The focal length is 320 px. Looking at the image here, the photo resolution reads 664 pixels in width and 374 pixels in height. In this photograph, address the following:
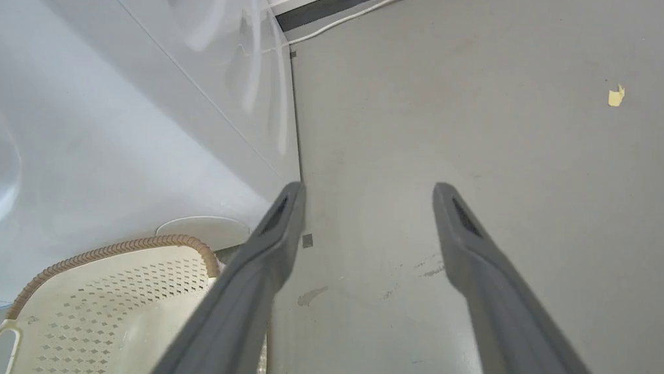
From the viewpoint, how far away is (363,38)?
66.1 cm

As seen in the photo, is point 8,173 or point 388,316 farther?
point 388,316

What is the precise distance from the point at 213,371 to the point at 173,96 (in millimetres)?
256

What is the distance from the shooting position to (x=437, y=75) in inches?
21.85

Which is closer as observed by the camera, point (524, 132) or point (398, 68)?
point (524, 132)

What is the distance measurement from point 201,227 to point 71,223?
13.3 centimetres

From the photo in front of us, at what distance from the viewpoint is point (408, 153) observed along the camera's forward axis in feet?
1.64

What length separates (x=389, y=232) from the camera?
453 mm

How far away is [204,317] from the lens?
67 mm

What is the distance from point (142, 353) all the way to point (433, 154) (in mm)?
515

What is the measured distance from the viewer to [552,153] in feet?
1.39

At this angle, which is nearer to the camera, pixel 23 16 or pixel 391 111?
pixel 23 16

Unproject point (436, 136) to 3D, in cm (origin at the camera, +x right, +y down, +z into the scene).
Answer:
(16.6, -8.2, 50.0)

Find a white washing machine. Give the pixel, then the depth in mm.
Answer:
(92, 110), 246 mm

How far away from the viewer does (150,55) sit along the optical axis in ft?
0.82

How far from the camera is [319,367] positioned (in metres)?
0.40

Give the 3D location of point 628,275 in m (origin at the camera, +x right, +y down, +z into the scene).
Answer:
(0.336, 0.102, 0.333)

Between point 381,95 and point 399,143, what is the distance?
0.12m
